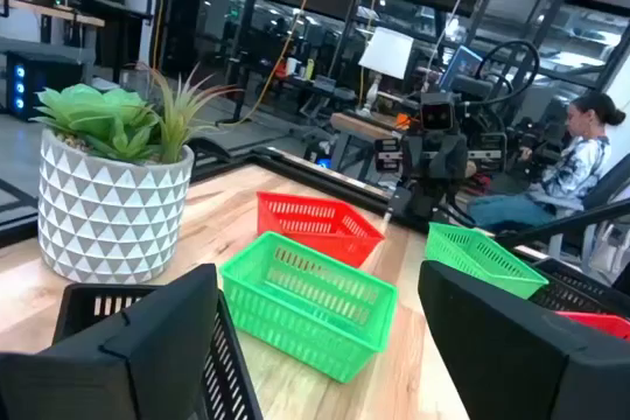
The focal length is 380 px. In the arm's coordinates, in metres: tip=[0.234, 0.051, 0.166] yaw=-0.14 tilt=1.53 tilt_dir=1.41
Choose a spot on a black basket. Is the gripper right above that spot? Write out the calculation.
Black basket: pixel (91, 302)
Going straight down, the gripper lands: below the image
Error right in the image ≈ -0.113 m
Error up in the image ≈ 0.134 m
Image right, in the arm's axes = (cos(yaw), sin(yaw)) = (cos(-0.14), sin(-0.14)) = (0.990, -0.140)
Image up, in the arm's axes = (-sin(yaw), cos(yaw)) = (0.140, 0.990)
Move = error right · image right + error up · image up = -0.113 · (0.990, -0.140) + 0.134 · (0.140, 0.990) = (-0.093, 0.148) m
Target = tip + move = (0.234, 0.051) + (-0.093, 0.148) = (0.141, 0.199) m
Distance to move = √((-0.093)² + 0.148²) = 0.175 m
Lined up (within 0.02 m)? 0.175 ≥ 0.02, so no
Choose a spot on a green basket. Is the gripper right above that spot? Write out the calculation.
Green basket: pixel (328, 309)
Going straight down, the gripper lands: below the image
Error right in the image ≈ 0.094 m
Error up in the image ≈ 0.249 m
Image right, in the arm's axes = (cos(yaw), sin(yaw)) = (cos(-0.14), sin(-0.14)) = (0.990, -0.140)
Image up, in the arm's axes = (-sin(yaw), cos(yaw)) = (0.140, 0.990)
Move = error right · image right + error up · image up = 0.094 · (0.990, -0.140) + 0.249 · (0.140, 0.990) = (0.128, 0.233) m
Target = tip + move = (0.234, 0.051) + (0.128, 0.233) = (0.362, 0.284) m
Distance to move = √(0.128² + 0.233²) = 0.266 m
Lined up (within 0.02 m)? 0.266 ≥ 0.02, so no
